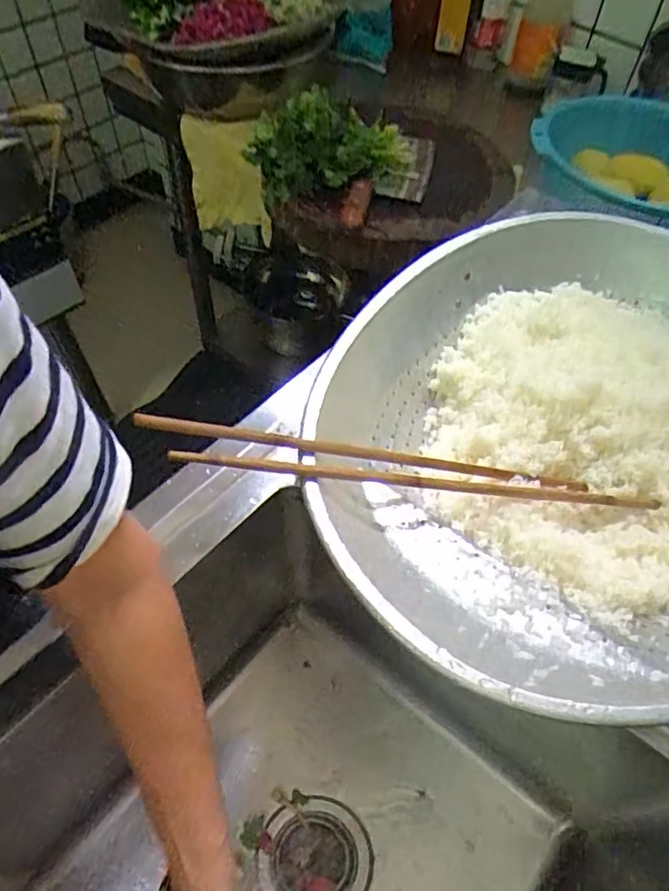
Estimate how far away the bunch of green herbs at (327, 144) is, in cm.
81.5
